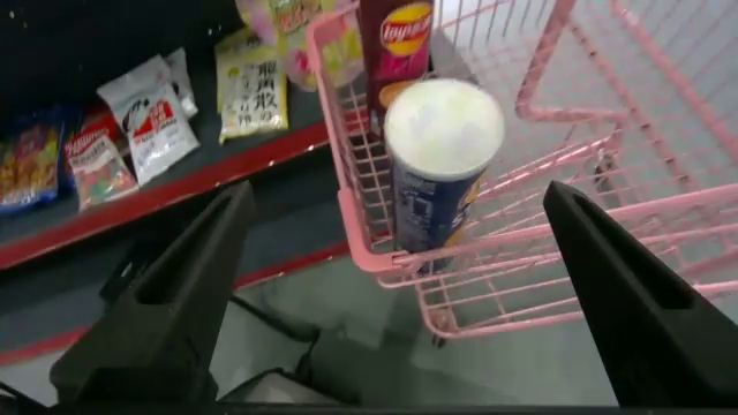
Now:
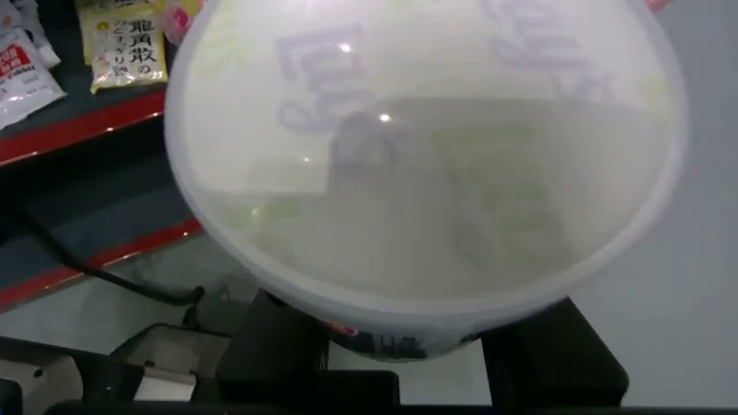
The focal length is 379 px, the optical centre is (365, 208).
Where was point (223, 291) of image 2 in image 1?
[339, 328]
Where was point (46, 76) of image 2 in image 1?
[185, 128]
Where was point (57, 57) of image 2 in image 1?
[195, 106]
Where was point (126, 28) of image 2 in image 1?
[253, 72]
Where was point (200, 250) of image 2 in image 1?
[321, 283]
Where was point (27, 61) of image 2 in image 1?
[170, 115]
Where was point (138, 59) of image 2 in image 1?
[261, 105]
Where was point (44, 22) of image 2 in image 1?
[190, 70]
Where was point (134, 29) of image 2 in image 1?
[260, 72]
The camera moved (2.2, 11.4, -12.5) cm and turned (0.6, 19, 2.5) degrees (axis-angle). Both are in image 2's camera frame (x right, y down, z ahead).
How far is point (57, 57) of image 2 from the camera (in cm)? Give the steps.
Same point in image 1: (195, 106)
Lens distortion: small
Without the rotation = (195, 106) rotated by (-0.6, -19, -2.5) degrees = (5, 98)
Shift in x = 5 - 57 = -52 px
Pixels from centre = 5 - 365 = -360 px
Depth = (focal length * move right - pixels from centre * move ahead) / shift = (379 * 2.2 - (-360) * (-12.5)) / (-52) = (833.8 - 4500) / (-52) = -3666.2 / (-52) = 70.5 cm
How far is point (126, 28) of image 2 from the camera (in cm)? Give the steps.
Same point in image 1: (253, 72)
Lens distortion: small
Without the rotation = (253, 72) rotated by (-0.6, -19, -2.5) degrees = (89, 61)
Shift in x = 89 - 126 = -37 px
Pixels from centre = 89 - 365 = -276 px
Depth = (focal length * move right - pixels from centre * move ahead) / shift = (379 * 2.2 - (-276) * (-12.5)) / (-37) = (833.8 - 3450) / (-37) = -2616.2 / (-37) = 70.7 cm
